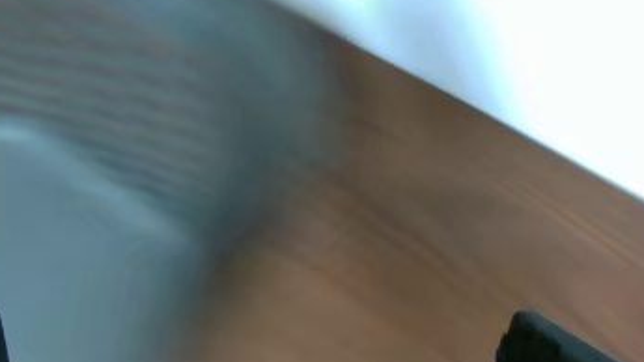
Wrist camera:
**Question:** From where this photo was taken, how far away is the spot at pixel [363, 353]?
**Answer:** It's 467 mm away.

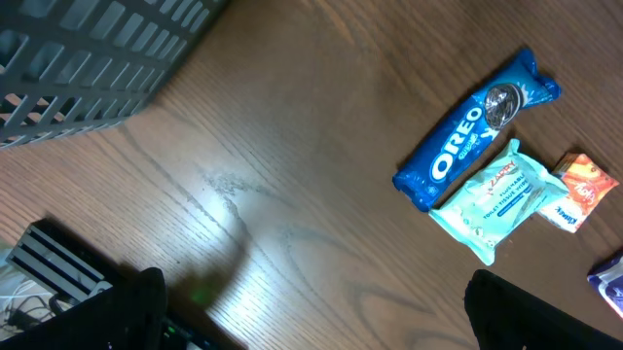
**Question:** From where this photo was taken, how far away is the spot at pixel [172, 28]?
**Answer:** It's 257 mm away.

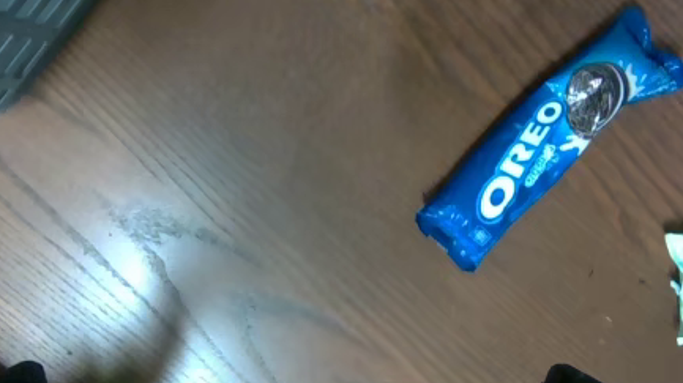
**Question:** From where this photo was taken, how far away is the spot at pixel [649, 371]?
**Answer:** It's 406 mm away.

